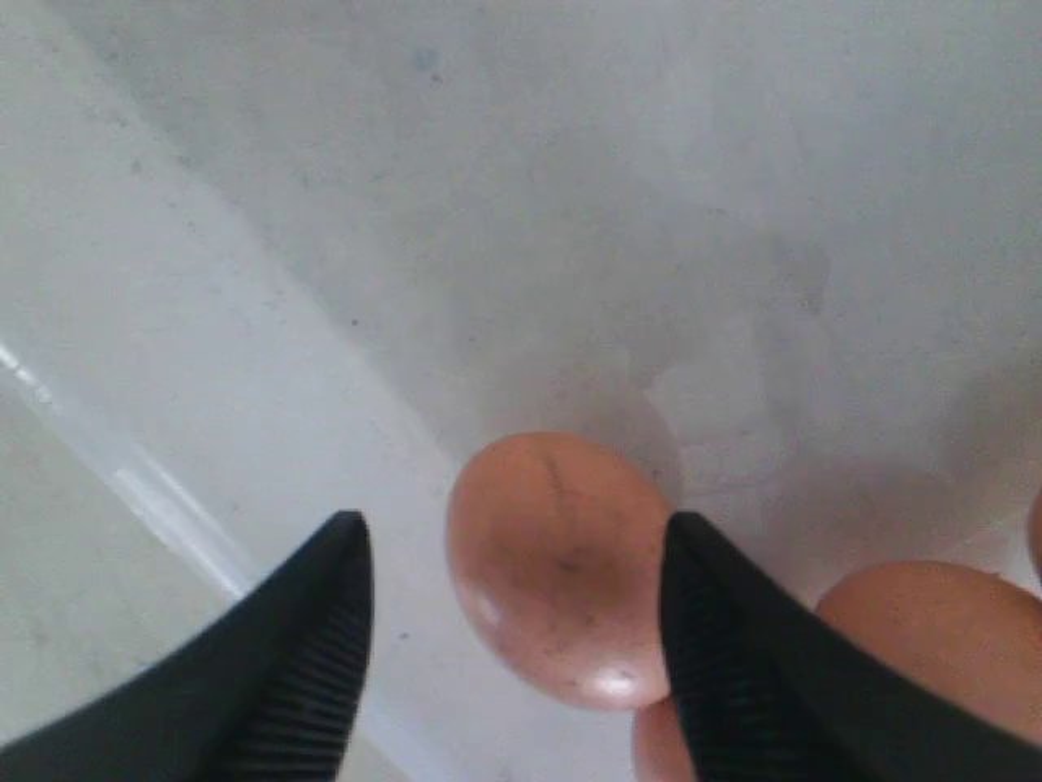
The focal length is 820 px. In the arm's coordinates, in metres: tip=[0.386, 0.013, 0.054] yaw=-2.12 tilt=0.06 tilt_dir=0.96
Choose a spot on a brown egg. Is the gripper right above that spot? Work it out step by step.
Brown egg: at (556, 520)
Where the gripper would land: (525, 502)
Error right in the picture: about 0.005 m
Error up in the picture: about -0.003 m
Picture right, in the arm's axes = (cos(yaw), sin(yaw)) = (cos(-2.12), sin(-2.12)) = (-0.522, -0.853)
Picture up, in the arm's axes = (-sin(yaw), cos(yaw)) = (0.853, -0.522)
Move = error right * picture right + error up * picture up = 0.005 * (-0.522, -0.853) + (-0.003) * (0.853, -0.522) = (-0.005, -0.003) m
New position = tip + move = (0.386, 0.013) + (-0.005, -0.003) = (0.381, 0.010) m
Distance to move = sqrt((-0.005)^2 + (-0.003)^2) = 0.006 m
Lined up (within 0.02 m)? 0.006 < 0.02, so yes
